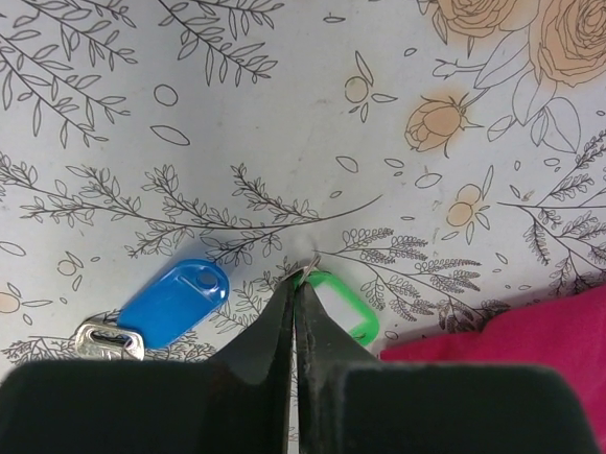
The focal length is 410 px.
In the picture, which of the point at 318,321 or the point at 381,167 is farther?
the point at 381,167

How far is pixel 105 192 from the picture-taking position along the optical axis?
4.88 inches

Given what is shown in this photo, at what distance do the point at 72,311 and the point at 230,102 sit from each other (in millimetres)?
92

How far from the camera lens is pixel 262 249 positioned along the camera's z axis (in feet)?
0.47

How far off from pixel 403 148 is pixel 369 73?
28 millimetres

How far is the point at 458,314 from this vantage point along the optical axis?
0.594ft

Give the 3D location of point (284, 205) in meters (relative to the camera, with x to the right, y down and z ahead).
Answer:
(-0.006, -0.007, 0.138)

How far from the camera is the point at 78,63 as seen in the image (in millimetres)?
106

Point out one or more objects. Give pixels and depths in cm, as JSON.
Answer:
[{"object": "blue key", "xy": [175, 296], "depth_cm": 14.0}, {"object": "green key", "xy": [346, 309], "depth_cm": 16.5}]

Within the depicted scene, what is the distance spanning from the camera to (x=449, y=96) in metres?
0.13

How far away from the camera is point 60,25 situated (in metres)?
0.10

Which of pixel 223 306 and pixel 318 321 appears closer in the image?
pixel 318 321

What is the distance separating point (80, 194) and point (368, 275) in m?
0.10

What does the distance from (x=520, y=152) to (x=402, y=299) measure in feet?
0.23

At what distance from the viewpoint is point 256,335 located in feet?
0.30

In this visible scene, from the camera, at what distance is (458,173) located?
0.14 m

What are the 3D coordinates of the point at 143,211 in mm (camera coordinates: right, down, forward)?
(-51, -5, 129)

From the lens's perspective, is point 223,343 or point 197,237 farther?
point 223,343
